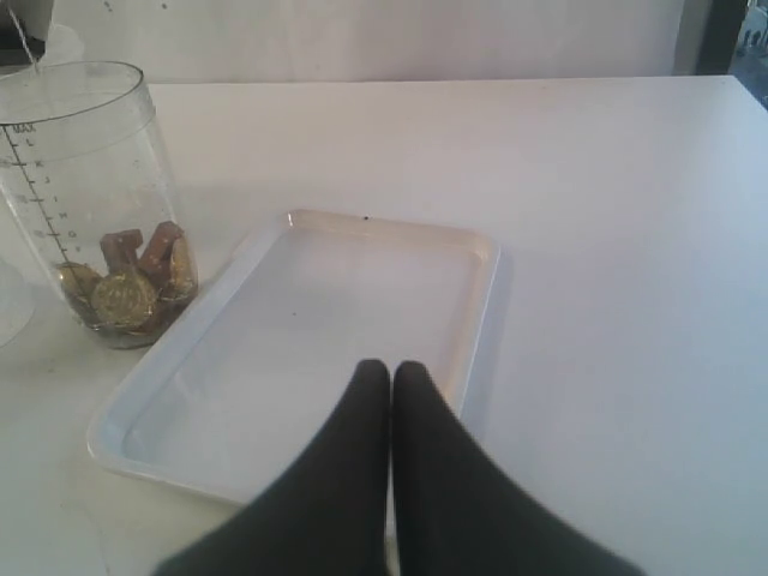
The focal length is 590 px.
remaining stroke from the jaw tips to the tray at (x=487, y=275) (m) = 0.238
the tray at (x=487, y=275) side relative to gripper (left/right) = right
